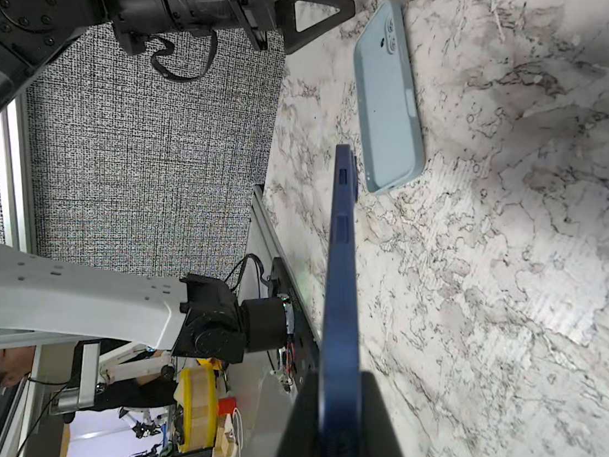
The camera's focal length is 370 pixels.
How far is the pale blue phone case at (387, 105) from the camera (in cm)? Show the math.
Actual size ≈ 16.0 cm
Edge pixels: (377, 9), (397, 186)
Size in the image = √((397 − 377)² + (186 − 9)²) = 178 px
Depth = focal length × actual size / size in the image = 370 × 16.0 / 178 = 33.3 cm
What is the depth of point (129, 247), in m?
0.704
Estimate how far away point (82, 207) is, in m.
0.649
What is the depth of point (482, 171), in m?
0.225
